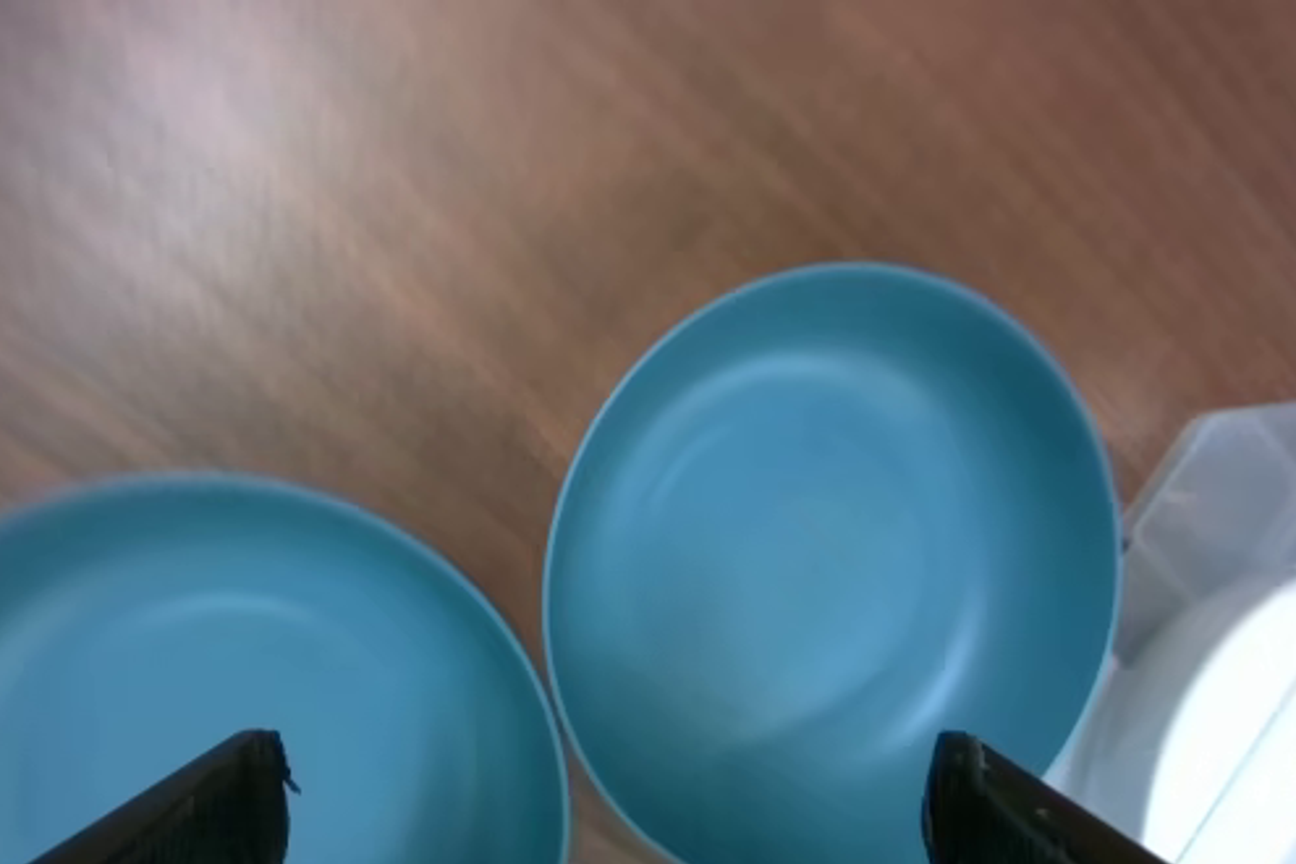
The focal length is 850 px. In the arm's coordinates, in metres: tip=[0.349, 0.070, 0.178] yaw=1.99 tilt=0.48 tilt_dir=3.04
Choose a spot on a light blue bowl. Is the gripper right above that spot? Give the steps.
Light blue bowl: pixel (833, 561)
Where the gripper would land: (466, 550)
Gap right in the image ≈ 0.131 m
Gap up in the image ≈ -0.007 m
Image right, in the arm's axes = (cos(yaw), sin(yaw)) = (cos(1.99), sin(1.99)) = (-0.407, 0.913)
Image up, in the arm's axes = (-sin(yaw), cos(yaw)) = (-0.913, -0.407)
Move = gap right × image right + gap up × image up = 0.131 × (-0.407, 0.913) + (-0.007) × (-0.913, -0.407) = (-0.047, 0.122) m
Goal = tip + move = (0.349, 0.070) + (-0.047, 0.122) = (0.302, 0.192) m
Length of the move = √((-0.047)² + 0.122²) = 0.131 m
Lined up (within 0.02 m)? 0.131 ≥ 0.02, so no
